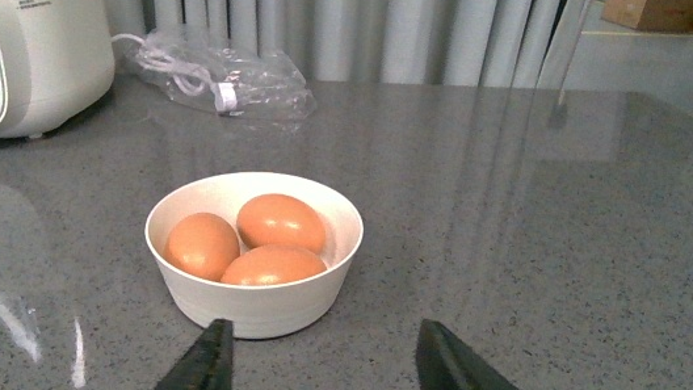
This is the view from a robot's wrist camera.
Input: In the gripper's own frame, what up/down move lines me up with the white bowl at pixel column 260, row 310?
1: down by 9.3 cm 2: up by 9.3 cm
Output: 1
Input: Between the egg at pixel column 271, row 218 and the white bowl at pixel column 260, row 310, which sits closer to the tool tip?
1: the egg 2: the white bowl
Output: 2
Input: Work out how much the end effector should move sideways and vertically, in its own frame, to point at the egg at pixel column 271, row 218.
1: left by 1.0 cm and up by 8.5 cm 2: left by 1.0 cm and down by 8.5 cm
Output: 2
